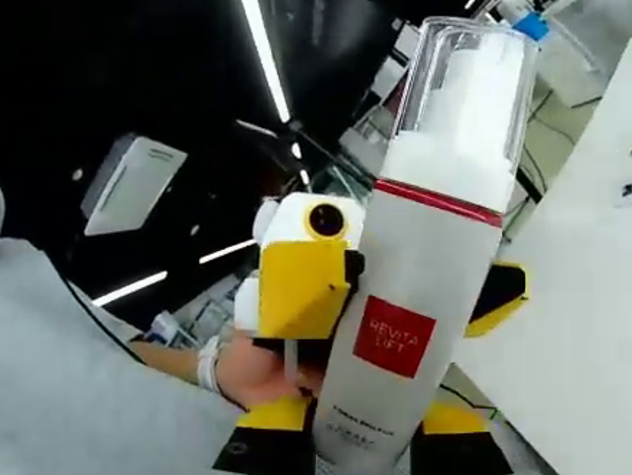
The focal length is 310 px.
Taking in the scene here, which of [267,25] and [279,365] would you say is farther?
[267,25]

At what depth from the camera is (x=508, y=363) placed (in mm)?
285

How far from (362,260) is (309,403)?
0.058 m

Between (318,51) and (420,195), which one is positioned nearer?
(420,195)

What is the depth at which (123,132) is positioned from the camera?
2218 mm

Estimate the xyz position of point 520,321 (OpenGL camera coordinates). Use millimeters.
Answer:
(259, -105, -315)

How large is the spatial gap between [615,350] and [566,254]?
183 millimetres

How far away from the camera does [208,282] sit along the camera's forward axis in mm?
5592

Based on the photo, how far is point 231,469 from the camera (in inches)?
2.16

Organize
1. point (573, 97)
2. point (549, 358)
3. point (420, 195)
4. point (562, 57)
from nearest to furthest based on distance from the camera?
point (420, 195) → point (549, 358) → point (562, 57) → point (573, 97)

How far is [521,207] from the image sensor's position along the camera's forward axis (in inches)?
72.50

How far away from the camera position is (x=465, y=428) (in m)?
0.073

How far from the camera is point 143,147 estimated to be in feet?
7.156

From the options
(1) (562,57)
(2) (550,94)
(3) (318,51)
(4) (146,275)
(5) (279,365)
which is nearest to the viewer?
(5) (279,365)

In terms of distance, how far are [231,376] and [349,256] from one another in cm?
17.9

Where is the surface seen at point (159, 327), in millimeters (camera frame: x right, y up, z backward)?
(-2787, -1475, -4672)

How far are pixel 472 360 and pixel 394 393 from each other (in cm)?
35.4

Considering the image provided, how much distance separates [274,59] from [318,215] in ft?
10.513

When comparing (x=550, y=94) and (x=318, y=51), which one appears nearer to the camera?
(x=318, y=51)

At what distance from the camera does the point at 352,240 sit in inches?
7.14

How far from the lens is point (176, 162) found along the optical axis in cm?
271.0

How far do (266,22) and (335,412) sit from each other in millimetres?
2908

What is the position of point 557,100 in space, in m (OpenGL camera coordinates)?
(2.633, 1.662, -2.387)
